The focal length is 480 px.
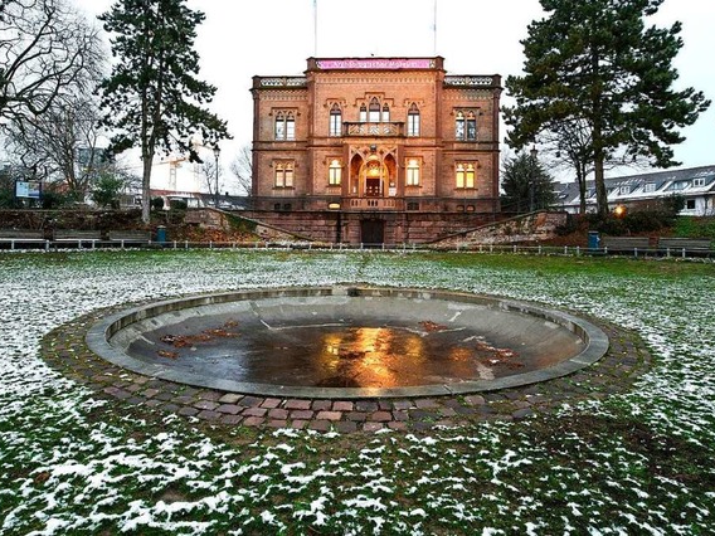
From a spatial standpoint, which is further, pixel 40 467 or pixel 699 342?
pixel 699 342

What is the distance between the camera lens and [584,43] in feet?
90.6

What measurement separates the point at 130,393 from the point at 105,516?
2187 mm

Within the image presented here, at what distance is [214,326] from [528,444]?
7193 millimetres

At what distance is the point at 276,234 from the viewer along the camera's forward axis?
3477 centimetres

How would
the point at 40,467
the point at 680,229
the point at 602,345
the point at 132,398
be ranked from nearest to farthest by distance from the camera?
the point at 40,467 → the point at 132,398 → the point at 602,345 → the point at 680,229

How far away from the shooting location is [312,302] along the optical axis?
447 inches

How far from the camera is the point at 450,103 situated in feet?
150

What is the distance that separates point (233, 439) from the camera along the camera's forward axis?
12.3 feet

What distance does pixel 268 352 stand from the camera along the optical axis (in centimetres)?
767

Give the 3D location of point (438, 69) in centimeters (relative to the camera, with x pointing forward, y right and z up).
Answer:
(4418, 755, 1842)

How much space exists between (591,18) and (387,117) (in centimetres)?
2067

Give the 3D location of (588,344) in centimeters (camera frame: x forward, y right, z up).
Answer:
(666, 326, -107)

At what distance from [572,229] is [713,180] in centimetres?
4620

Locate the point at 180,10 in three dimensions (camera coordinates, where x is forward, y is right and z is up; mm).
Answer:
(30353, -11161, 16263)

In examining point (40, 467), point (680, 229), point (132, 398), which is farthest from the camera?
point (680, 229)

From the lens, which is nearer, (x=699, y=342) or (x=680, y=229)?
(x=699, y=342)

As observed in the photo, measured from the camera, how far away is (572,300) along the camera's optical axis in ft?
34.7

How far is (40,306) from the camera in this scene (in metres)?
9.13

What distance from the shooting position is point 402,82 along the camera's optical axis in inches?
1774

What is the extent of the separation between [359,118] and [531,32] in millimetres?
17984

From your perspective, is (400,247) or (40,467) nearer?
(40,467)

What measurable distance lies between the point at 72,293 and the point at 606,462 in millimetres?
10949
